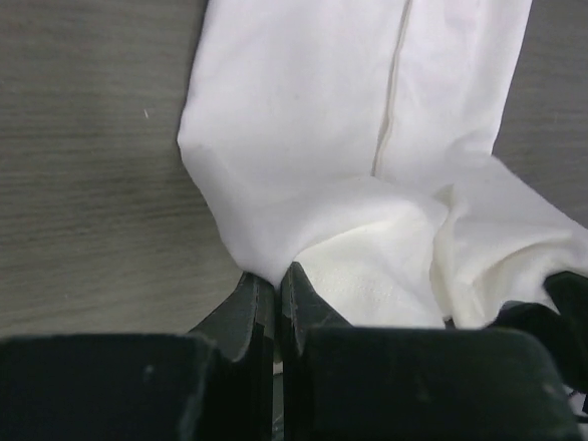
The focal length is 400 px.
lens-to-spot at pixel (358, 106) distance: 25 cm
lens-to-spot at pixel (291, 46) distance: 22 cm
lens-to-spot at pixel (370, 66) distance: 25 cm
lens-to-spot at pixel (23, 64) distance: 17 cm
